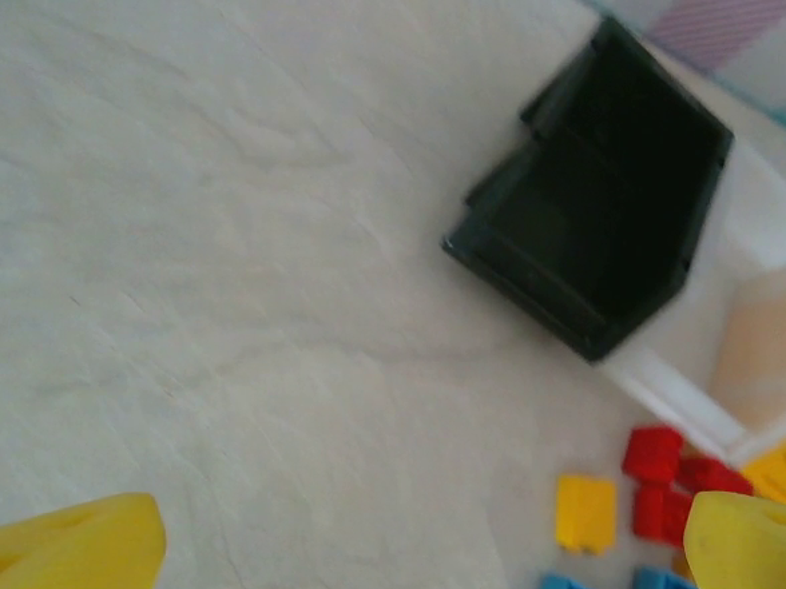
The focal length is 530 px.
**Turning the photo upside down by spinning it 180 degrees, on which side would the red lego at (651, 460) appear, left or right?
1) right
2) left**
2

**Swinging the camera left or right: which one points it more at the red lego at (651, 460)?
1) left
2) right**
2

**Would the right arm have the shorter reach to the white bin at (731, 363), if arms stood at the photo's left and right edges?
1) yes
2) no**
1

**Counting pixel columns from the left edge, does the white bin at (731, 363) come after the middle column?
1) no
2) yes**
2

